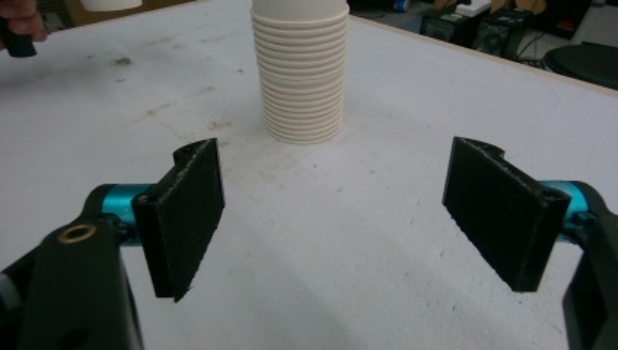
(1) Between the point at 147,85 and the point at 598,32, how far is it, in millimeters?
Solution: 1814 mm
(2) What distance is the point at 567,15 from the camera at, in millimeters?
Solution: 2042 mm
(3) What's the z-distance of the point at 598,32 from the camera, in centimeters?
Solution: 135.6 cm
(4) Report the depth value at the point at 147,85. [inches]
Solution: 13.9 in
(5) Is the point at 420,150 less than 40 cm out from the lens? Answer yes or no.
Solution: Yes
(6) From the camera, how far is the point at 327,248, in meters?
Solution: 0.196 m
